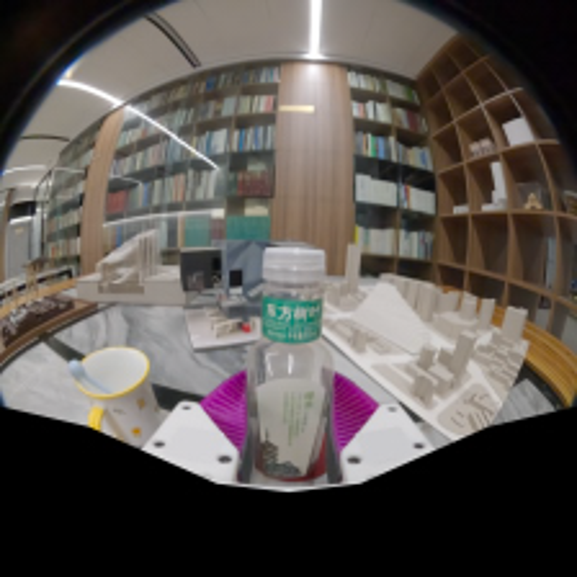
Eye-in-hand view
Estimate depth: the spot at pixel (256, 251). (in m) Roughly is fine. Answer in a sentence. Looking through the camera, the spot at pixel (256, 251) is about 0.5 meters away.
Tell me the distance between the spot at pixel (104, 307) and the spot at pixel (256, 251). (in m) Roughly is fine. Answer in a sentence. The segment joining the spot at pixel (104, 307) and the spot at pixel (256, 251) has a length of 0.6 meters.
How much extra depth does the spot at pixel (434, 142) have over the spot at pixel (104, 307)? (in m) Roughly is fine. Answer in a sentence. From the camera, the spot at pixel (434, 142) is more distant than the spot at pixel (104, 307) by 1.1 meters.
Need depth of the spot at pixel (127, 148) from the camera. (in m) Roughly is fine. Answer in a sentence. The range from the camera to the spot at pixel (127, 148) is 1.9 meters.
